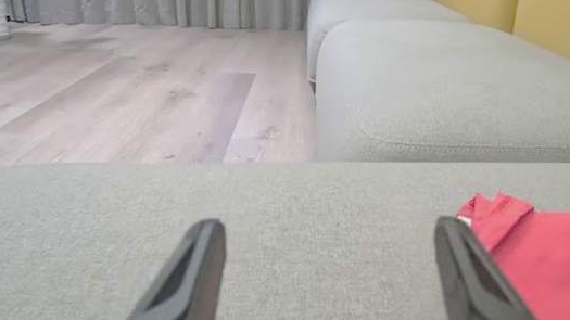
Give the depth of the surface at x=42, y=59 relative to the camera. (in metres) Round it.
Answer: 2.7 m
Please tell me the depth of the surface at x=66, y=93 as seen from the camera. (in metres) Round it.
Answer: 2.1 m
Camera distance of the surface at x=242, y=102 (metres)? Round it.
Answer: 2.0 m
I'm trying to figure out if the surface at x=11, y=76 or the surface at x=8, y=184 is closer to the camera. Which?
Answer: The surface at x=8, y=184
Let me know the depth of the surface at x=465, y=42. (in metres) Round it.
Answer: 1.2 m
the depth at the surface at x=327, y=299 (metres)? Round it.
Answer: 0.3 m
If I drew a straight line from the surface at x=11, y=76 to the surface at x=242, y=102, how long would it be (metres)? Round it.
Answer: 1.0 m
